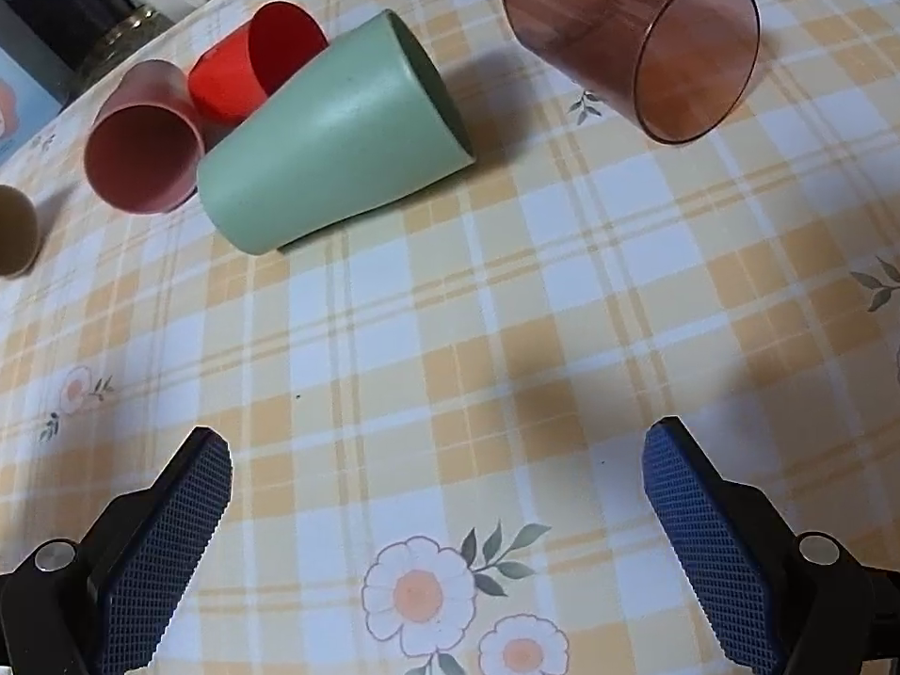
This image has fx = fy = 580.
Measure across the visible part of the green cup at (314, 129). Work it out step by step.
Real size ≈ 6.0 cm
Edge pixels: (289, 81), (360, 213)
Size in pixels = √((360 − 289)² + (213 − 81)²) = 150 px
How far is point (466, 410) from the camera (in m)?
0.191
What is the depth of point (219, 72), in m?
0.282
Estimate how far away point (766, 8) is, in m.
0.229
